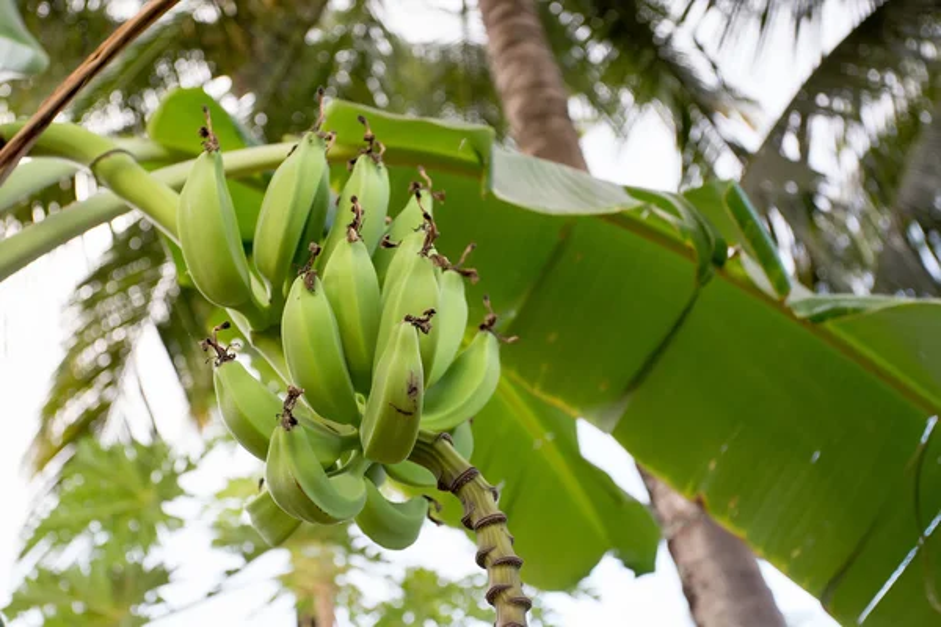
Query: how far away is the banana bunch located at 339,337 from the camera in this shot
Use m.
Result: 0.994 m
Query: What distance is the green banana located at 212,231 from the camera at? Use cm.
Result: 101.5 cm
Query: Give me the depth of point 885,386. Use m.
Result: 1.431 m
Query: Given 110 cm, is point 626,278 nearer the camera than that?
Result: No
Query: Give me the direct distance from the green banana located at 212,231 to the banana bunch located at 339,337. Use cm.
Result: 12.9 cm
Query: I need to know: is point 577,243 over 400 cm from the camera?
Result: No
